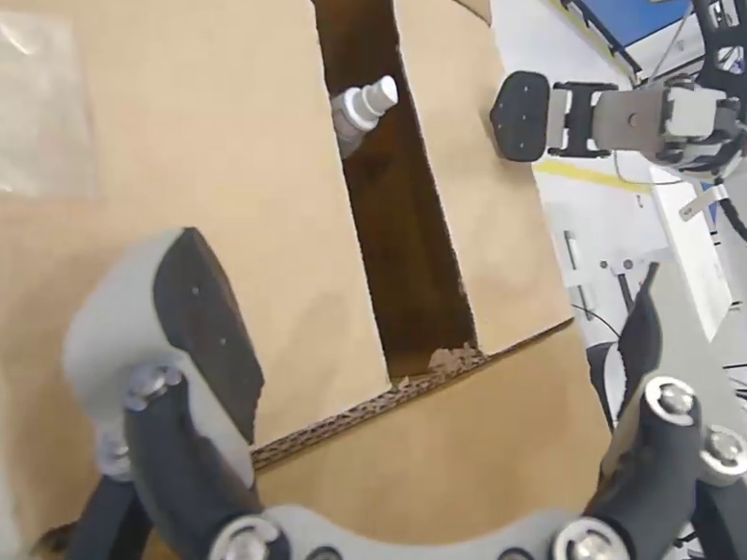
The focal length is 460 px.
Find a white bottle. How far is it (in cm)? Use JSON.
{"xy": [359, 109], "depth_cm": 25.3}
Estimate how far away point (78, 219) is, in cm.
11.3
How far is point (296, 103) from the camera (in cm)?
18.1
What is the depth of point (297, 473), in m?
0.14
